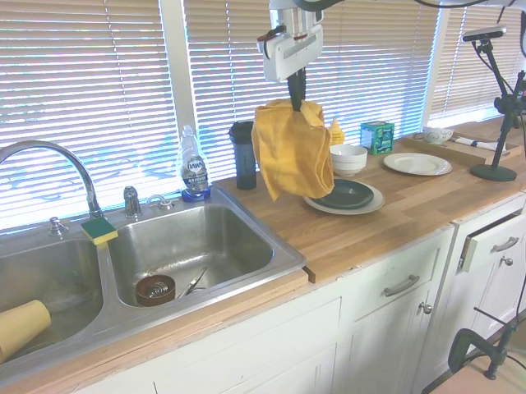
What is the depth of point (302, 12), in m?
0.634
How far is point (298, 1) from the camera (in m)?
0.536
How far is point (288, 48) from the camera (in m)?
0.670
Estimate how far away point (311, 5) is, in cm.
53.2
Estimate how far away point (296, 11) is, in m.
0.629
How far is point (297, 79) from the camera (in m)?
0.736
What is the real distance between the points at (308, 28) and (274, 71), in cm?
11.3
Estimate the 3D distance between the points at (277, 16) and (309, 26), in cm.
6.8
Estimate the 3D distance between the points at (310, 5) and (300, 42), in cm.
16.5
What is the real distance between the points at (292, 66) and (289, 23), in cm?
8.5
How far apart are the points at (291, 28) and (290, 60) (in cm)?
6.0
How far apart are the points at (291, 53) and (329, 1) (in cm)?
16.4
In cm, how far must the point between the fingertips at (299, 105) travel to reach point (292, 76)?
8.2
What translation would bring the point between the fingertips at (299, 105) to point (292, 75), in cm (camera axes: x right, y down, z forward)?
-2.2, -4.7, -6.7
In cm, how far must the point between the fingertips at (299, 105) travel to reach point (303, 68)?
8.6
